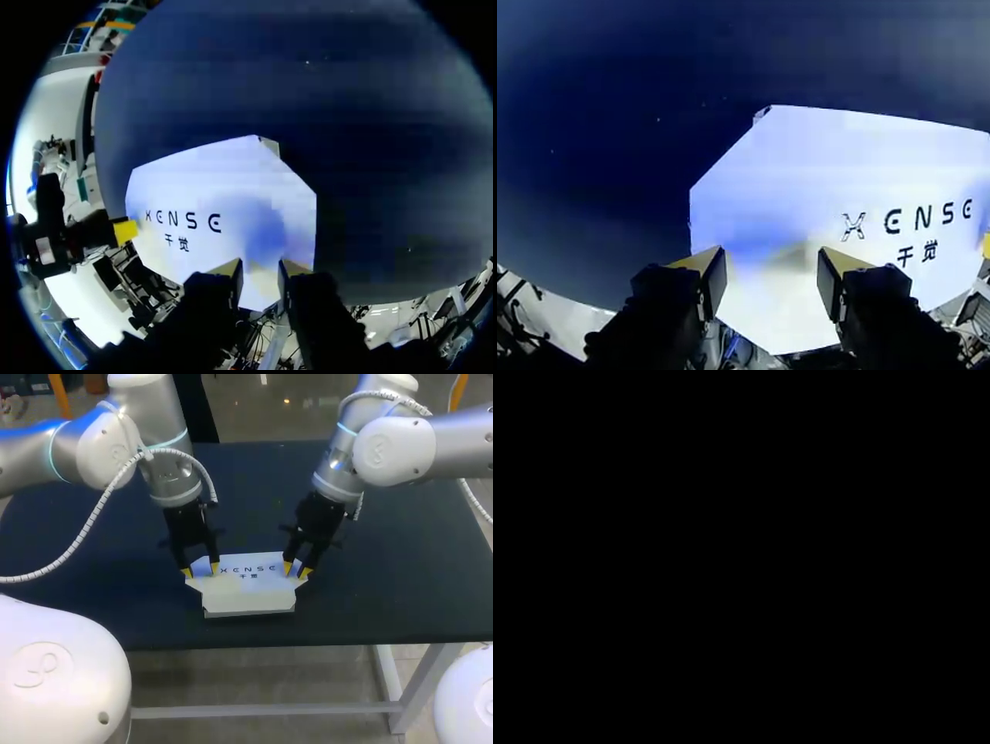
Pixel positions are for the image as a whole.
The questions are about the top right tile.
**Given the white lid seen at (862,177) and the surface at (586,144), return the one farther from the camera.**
The surface at (586,144).

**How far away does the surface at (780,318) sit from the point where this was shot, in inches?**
5.2 in.

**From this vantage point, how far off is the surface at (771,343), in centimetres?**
13.7 cm.

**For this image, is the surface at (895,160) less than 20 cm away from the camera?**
Yes.

